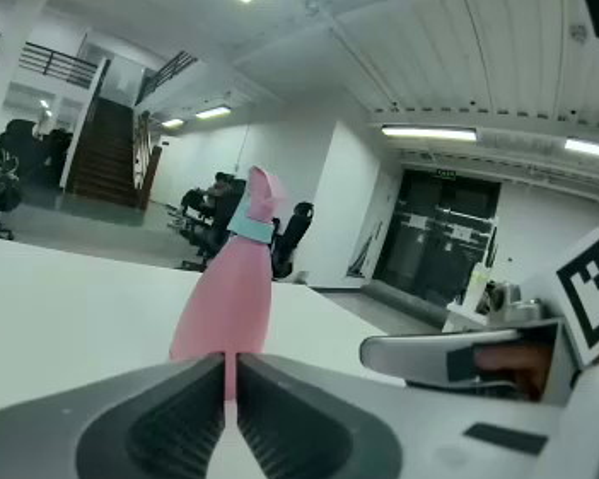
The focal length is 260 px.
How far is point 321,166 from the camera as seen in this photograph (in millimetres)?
3303

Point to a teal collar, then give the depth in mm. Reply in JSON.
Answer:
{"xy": [255, 213], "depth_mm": 200}

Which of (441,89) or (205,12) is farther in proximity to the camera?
(441,89)

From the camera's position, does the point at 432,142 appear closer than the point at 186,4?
No

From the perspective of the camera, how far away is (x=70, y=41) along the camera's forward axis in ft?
12.230

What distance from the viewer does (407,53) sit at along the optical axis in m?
2.245

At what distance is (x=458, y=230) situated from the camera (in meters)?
4.740

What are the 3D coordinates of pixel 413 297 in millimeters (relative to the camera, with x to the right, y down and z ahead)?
(2238, 1113, 5041)

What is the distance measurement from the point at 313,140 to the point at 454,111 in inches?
73.58

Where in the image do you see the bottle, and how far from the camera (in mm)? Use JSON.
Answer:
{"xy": [226, 304], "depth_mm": 183}

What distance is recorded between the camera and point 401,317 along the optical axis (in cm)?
428.9

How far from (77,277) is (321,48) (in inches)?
123.05

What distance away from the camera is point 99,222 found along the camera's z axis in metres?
2.191

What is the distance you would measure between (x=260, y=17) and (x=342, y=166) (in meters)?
2.115

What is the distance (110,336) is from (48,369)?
0.261 ft

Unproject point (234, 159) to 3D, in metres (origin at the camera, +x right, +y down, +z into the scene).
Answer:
(-1.051, -1.362, 4.125)

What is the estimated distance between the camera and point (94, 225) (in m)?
2.164

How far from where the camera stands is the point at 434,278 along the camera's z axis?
192.29 inches
